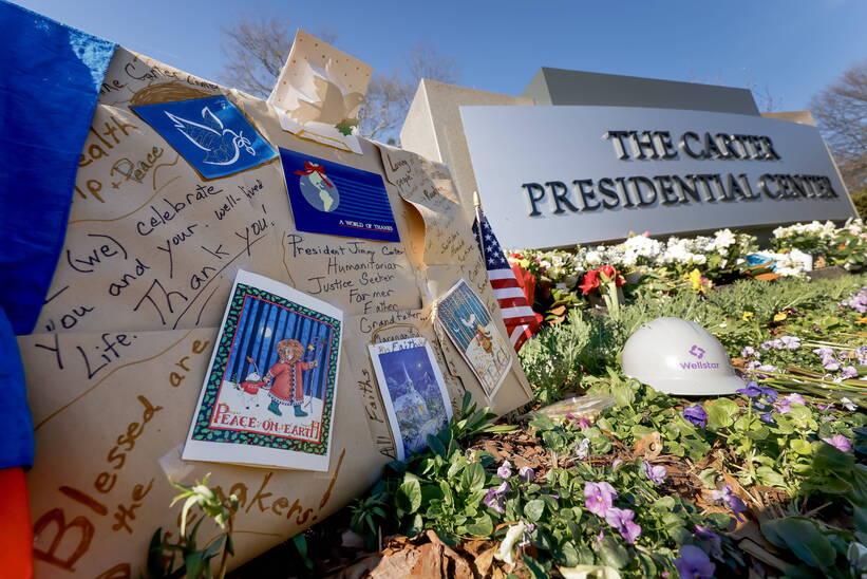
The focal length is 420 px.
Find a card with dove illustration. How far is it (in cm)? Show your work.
Pixel: (209, 134)
Opposite edges: (131, 107), (270, 160)
Span in pixels = sqrt((270 - 131)^2 + (160 - 107)^2) = 149 px
Real span ≈ 14.0 cm
Depth = focal length * real span / span in pixels = 420 * 14.0 / 149 = 39.5 cm
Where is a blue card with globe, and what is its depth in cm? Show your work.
Pixel: (337, 199)
Opposite edges: (283, 170), (399, 237)
Span in pixels = sqrt((399 - 283)^2 + (237 - 170)^2) = 134 px
Real span ≈ 15.0 cm
Depth = focal length * real span / span in pixels = 420 * 15.0 / 134 = 47.0 cm
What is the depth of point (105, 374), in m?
0.290
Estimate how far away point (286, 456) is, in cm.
33.4
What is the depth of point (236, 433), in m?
0.320
